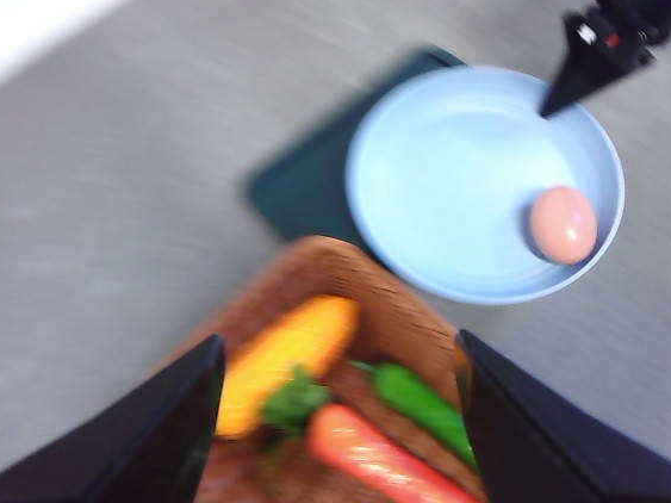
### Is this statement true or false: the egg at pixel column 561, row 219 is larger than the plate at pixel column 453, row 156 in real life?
false

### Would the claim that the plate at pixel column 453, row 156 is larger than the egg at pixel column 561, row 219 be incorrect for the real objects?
no

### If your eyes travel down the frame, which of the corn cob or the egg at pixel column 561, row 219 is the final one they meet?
the corn cob

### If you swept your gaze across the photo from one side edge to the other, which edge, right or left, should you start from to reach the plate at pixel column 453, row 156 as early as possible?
right

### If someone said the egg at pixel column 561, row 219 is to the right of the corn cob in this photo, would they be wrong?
no

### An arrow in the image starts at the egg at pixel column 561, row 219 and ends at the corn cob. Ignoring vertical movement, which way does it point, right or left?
left

